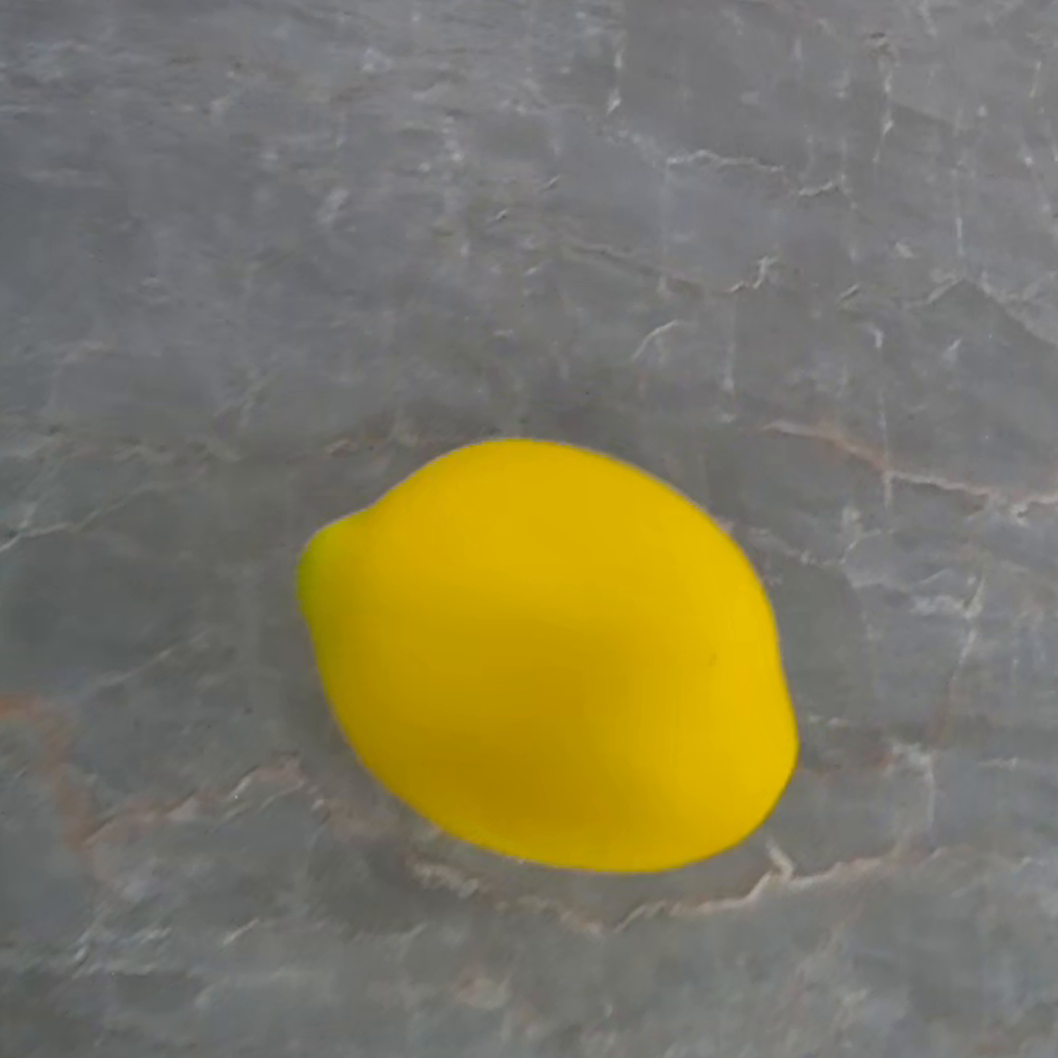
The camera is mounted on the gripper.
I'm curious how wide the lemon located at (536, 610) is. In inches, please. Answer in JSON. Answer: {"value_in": 2.9}
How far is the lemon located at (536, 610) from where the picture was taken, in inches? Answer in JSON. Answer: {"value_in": 6.3}
